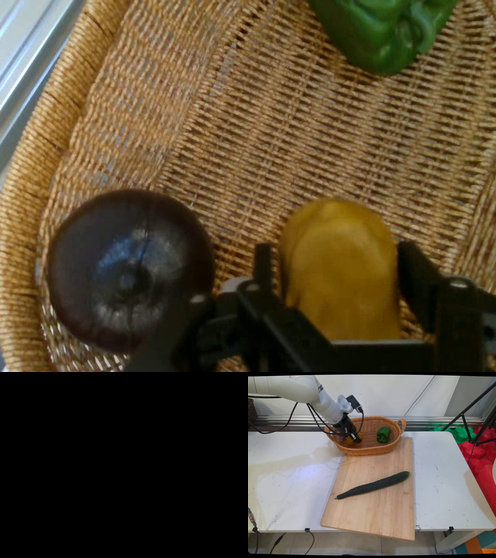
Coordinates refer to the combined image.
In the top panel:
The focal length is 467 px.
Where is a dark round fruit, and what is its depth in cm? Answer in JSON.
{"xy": [128, 267], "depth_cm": 21.1}
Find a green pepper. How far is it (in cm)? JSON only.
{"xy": [381, 27], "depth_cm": 22.9}
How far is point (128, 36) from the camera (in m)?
0.263
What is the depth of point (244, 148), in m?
0.273
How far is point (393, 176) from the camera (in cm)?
25.6
